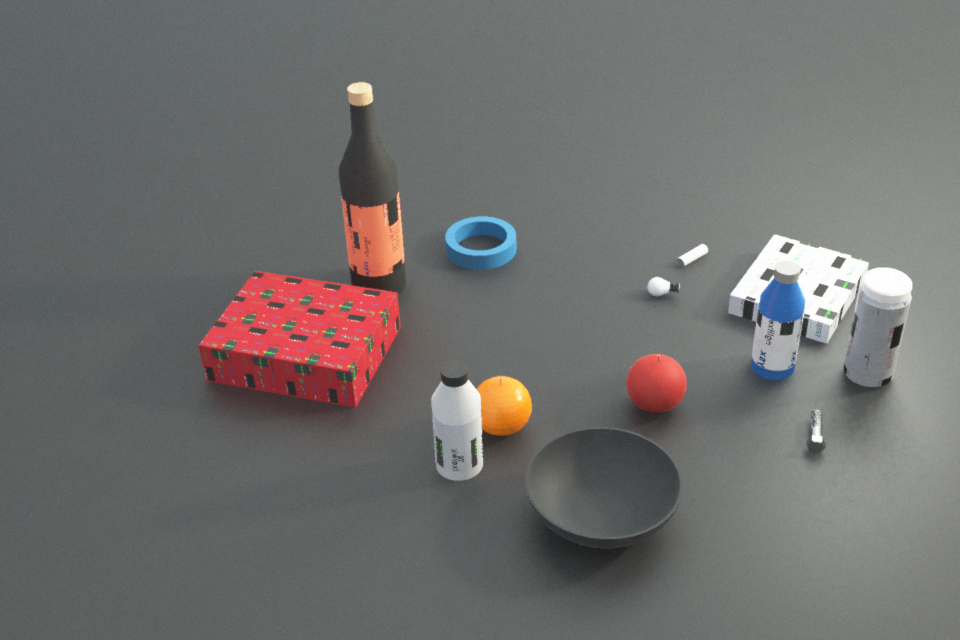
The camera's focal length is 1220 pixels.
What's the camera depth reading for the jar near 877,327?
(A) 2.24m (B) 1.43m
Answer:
B
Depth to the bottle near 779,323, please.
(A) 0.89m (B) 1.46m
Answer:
B
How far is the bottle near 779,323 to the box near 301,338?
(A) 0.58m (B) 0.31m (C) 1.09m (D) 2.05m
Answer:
A
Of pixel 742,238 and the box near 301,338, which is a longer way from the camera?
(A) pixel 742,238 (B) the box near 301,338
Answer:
A
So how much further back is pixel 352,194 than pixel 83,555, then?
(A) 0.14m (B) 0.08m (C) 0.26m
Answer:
C
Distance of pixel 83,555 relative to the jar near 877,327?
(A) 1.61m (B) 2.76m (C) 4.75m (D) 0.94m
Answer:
D
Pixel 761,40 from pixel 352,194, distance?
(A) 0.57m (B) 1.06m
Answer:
B
